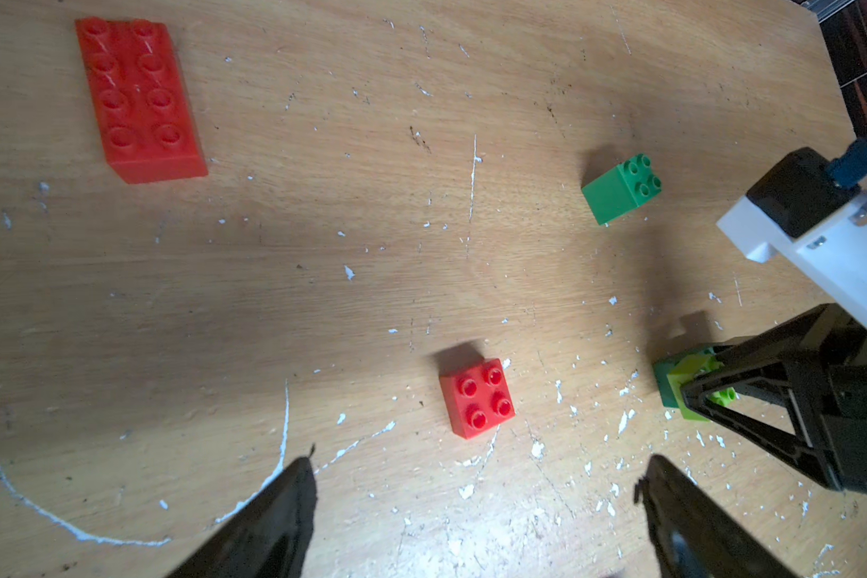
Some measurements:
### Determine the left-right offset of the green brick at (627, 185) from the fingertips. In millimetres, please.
right 110

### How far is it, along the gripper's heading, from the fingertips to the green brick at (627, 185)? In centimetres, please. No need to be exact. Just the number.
19

